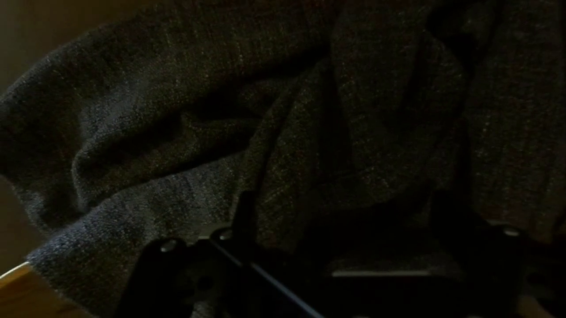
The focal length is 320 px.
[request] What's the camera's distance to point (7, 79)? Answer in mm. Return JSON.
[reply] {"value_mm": 337}
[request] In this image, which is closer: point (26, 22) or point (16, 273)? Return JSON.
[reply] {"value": "point (16, 273)"}
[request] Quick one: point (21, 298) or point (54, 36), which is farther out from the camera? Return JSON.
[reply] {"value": "point (54, 36)"}
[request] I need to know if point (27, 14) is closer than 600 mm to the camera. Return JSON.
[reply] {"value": true}
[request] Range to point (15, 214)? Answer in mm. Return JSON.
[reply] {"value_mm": 352}
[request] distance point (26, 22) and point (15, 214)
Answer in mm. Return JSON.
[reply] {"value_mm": 203}
